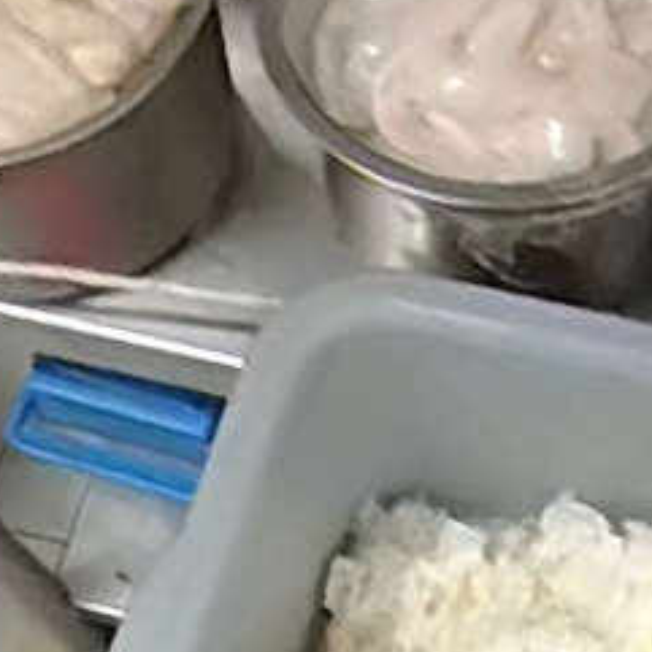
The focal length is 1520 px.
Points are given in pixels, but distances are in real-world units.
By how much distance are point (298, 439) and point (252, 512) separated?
3.2 centimetres

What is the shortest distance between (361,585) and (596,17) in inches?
9.49

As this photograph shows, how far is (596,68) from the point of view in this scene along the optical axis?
20.01 inches

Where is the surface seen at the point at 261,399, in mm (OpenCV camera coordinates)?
(-22, 25, 533)

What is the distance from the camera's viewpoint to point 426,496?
66.8cm

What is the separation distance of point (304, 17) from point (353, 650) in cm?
24.5

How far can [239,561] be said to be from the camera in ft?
1.732

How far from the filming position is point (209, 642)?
0.515 meters

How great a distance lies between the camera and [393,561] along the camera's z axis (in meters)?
0.611

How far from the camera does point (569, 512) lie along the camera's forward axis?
0.607m

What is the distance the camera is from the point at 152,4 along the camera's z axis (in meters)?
0.562

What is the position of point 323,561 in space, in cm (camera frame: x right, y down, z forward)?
(-0.1, 9.5, 61.3)

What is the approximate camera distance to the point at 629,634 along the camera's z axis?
0.556 metres

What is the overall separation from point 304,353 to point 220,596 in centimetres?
8.9

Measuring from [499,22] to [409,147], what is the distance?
0.052m

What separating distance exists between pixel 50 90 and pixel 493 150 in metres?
0.160

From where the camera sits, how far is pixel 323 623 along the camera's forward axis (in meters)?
0.614

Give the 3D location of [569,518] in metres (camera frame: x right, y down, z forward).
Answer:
(0.097, 0.077, 0.603)
